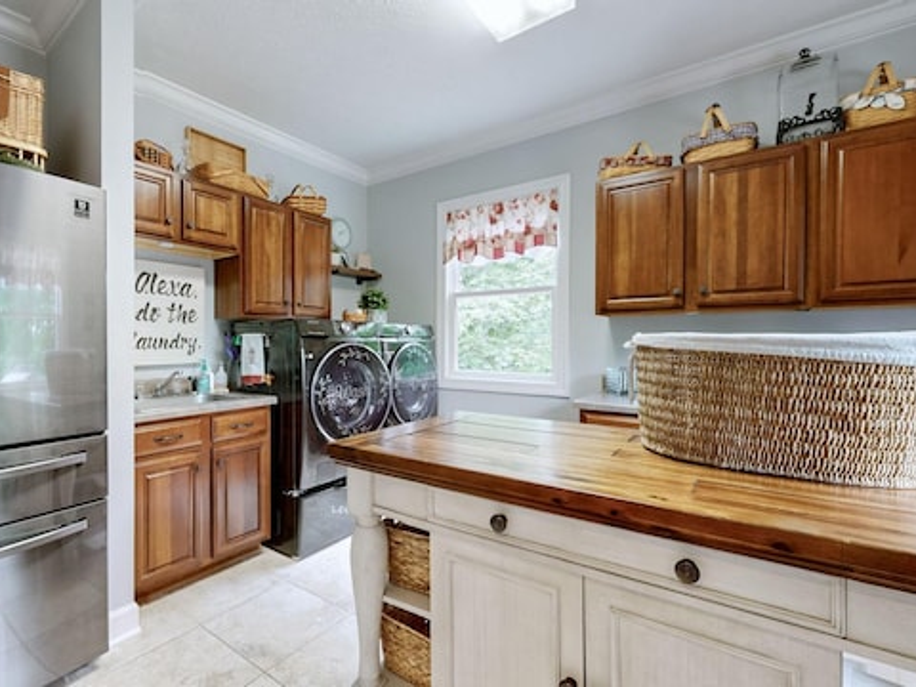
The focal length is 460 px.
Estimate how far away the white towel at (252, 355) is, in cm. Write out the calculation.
Edge pixels: (252, 333), (253, 385)
Physical size: about 32.5 cm
Size in pixels = sqrt((253 - 252)^2 + (385 - 333)^2) = 52 px
Depth = focal length * physical size / size in pixels = 460 * 32.5 / 52 = 287.5 cm
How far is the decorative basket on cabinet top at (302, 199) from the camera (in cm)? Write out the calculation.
Edge pixels: (283, 199), (327, 212)
Physical size: about 33.6 cm
Size in pixels = sqrt((327 - 283)^2 + (212 - 199)^2) = 46 px
Depth = focal length * physical size / size in pixels = 460 * 33.6 / 46 = 336.0 cm
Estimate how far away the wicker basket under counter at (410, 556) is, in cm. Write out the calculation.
Edge pixels: (406, 524), (411, 590)
Physical size: about 19.0 cm
Size in pixels = sqrt((411 - 406)^2 + (590 - 524)^2) = 66 px
Depth = focal length * physical size / size in pixels = 460 * 19.0 / 66 = 132.4 cm
